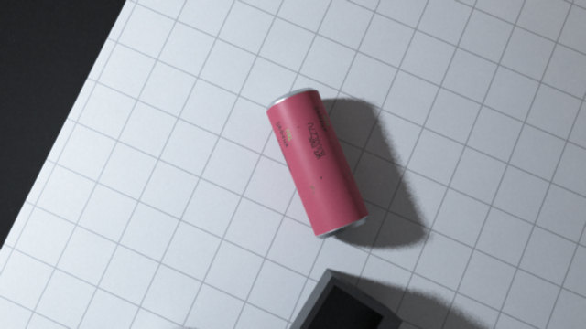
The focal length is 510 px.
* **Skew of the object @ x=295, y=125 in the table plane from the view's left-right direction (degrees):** 68 degrees
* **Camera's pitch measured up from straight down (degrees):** 6 degrees
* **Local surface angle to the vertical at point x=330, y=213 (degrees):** 72 degrees
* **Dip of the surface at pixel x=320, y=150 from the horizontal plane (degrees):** 10 degrees
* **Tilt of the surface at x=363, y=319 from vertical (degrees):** 90 degrees
